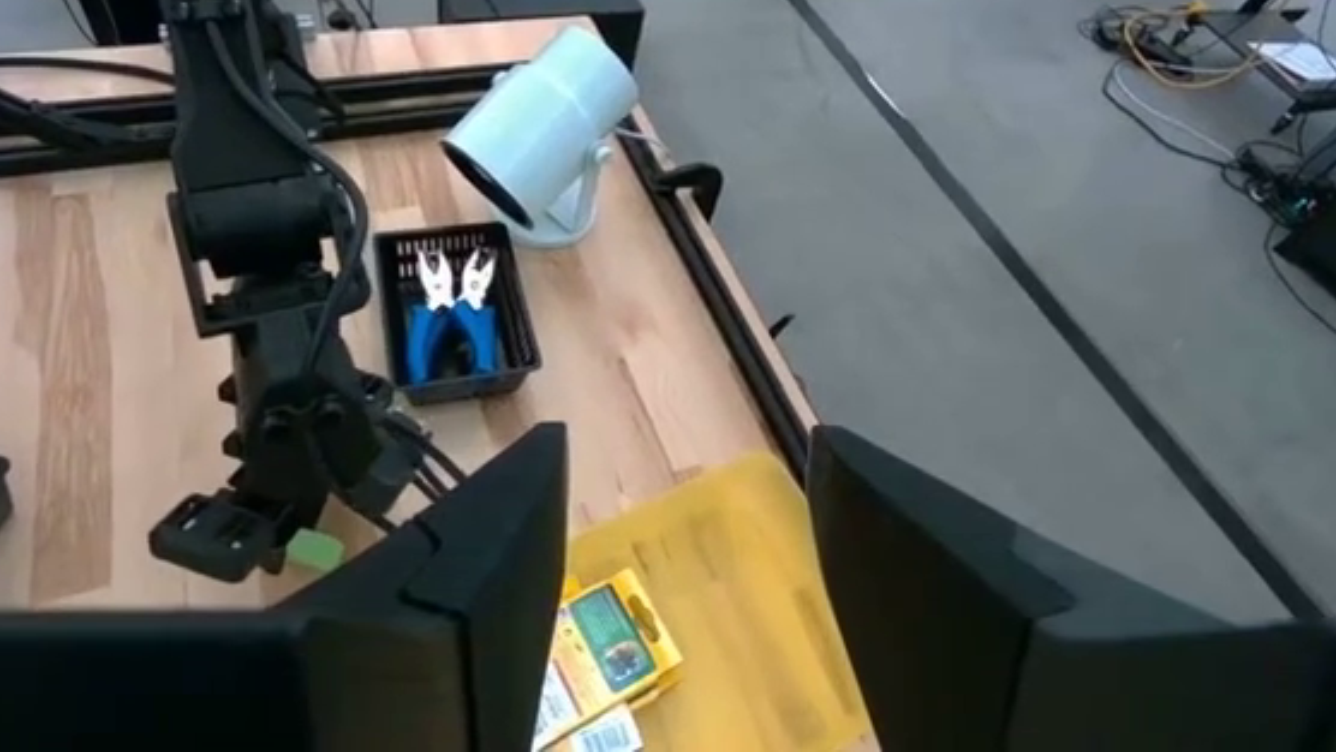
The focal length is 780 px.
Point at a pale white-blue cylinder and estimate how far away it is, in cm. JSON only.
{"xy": [539, 126], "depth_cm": 63.4}
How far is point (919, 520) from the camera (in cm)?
7.4
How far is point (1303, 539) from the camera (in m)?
1.732
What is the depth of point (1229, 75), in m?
2.918
